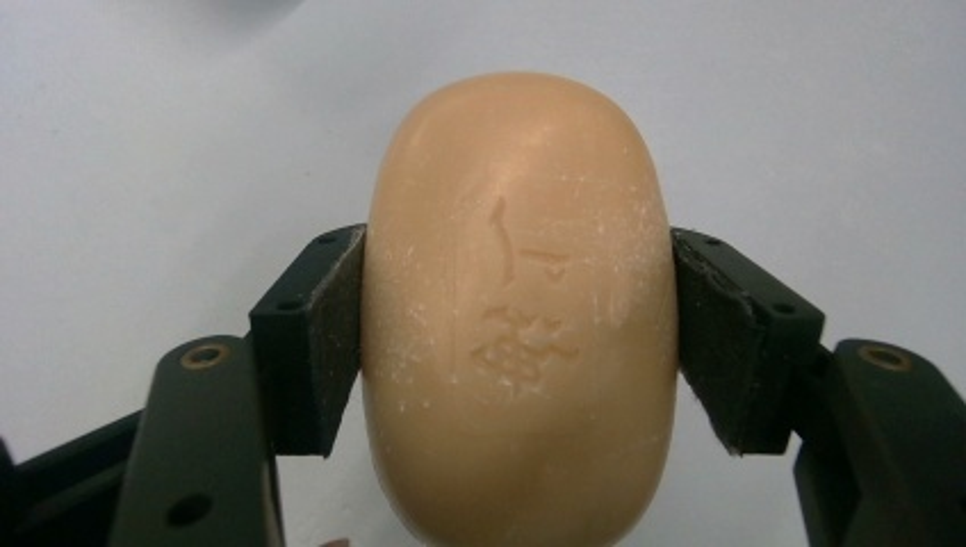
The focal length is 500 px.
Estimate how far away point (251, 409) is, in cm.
6.1
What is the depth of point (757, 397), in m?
0.074
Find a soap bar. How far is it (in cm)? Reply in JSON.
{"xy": [520, 306], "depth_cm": 7.8}
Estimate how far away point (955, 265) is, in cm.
17.8
